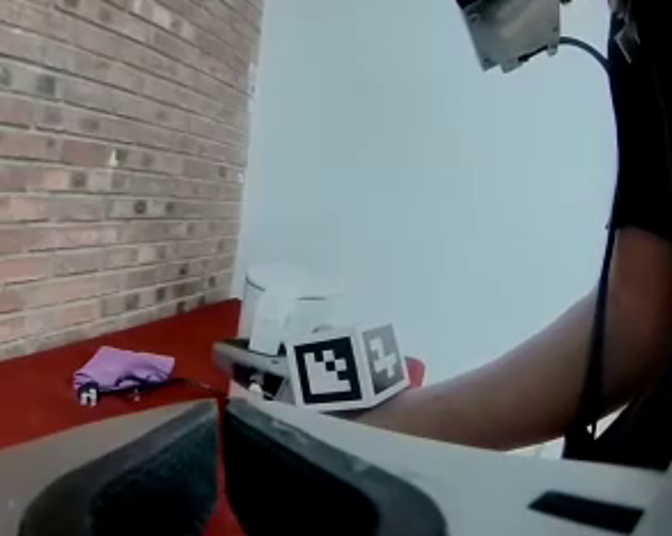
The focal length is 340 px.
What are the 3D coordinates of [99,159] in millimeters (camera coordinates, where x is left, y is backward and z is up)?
(465, -566, 222)

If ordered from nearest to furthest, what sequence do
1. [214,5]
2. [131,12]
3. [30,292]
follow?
[30,292] → [131,12] → [214,5]

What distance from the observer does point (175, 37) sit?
26.38 inches

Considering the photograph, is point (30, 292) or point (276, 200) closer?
point (30, 292)

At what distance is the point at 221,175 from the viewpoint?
974 millimetres

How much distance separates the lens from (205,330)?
84.4cm

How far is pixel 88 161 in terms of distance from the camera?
54.0 cm

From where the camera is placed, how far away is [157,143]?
2.316 feet

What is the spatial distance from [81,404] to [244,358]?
1.073ft

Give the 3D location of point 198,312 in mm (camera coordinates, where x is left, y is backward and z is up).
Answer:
(393, -959, -138)

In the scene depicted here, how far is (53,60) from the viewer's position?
0.410 meters

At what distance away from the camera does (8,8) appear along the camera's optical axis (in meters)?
0.298

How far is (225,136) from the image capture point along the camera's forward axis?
0.951 metres

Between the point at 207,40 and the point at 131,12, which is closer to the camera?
the point at 131,12

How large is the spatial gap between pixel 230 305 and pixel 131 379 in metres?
0.587

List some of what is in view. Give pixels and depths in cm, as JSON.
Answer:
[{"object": "kettle", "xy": [285, 317], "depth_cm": 38.6}]

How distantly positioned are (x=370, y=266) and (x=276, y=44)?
763 millimetres

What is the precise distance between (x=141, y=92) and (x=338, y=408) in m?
0.737
